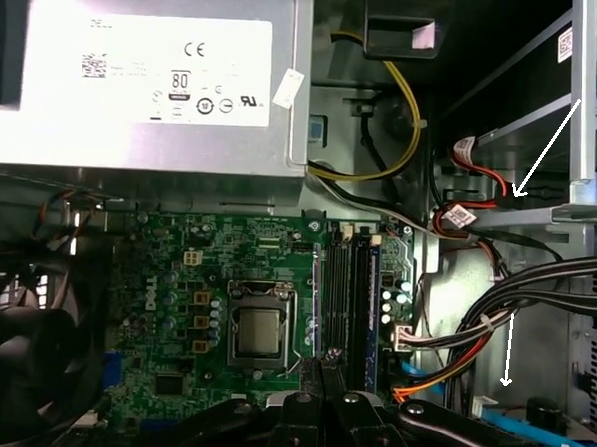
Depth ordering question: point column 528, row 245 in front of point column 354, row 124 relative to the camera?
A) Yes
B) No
A
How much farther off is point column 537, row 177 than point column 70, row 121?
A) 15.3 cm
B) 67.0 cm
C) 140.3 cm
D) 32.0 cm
A
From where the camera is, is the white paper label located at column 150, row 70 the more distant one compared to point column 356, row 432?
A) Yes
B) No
A
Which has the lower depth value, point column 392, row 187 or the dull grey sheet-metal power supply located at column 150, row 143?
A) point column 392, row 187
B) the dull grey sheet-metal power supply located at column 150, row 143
B
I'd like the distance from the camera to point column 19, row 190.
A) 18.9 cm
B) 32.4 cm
A
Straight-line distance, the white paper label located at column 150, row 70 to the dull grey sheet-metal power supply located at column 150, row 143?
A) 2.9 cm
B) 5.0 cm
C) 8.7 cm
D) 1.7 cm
A
